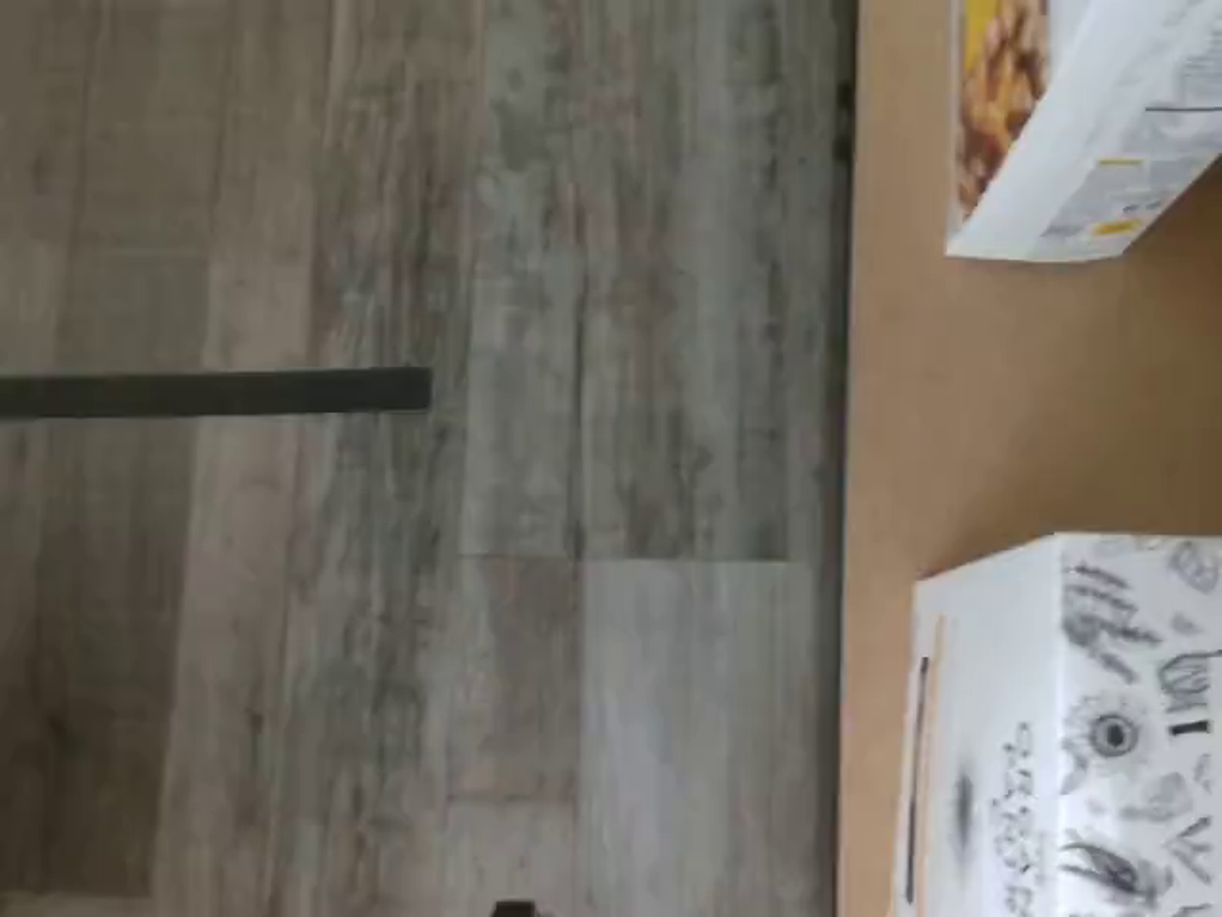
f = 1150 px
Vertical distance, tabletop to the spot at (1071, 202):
5.9 cm
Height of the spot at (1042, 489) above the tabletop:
0.0 cm
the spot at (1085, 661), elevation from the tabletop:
18.3 cm
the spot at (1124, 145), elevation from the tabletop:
10.0 cm
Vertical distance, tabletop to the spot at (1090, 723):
18.4 cm
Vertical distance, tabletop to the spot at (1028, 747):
16.6 cm
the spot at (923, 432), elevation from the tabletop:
0.0 cm
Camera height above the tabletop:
39.9 cm
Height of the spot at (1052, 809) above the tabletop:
18.0 cm
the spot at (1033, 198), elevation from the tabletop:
6.1 cm
